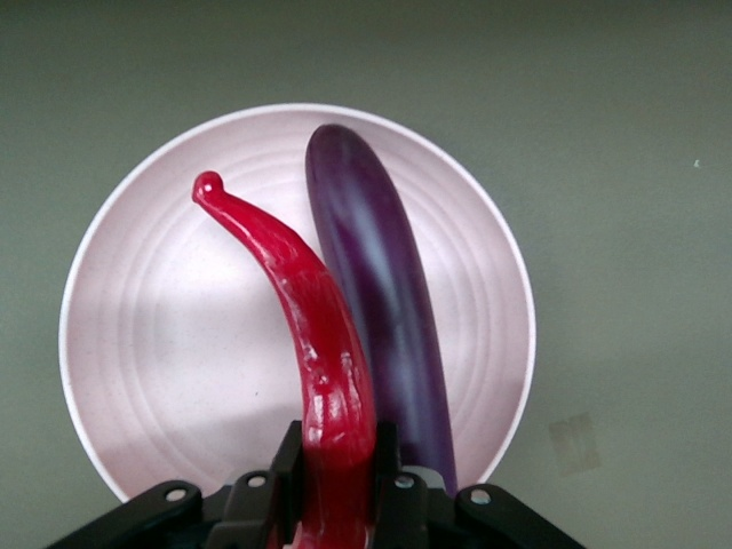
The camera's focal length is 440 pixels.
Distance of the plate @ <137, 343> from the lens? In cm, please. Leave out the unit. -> 19.7
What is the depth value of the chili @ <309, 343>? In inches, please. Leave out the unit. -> 5.3
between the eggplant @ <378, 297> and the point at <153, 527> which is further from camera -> eggplant @ <378, 297>
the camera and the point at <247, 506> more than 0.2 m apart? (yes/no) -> no
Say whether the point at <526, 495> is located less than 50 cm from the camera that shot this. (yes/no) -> yes
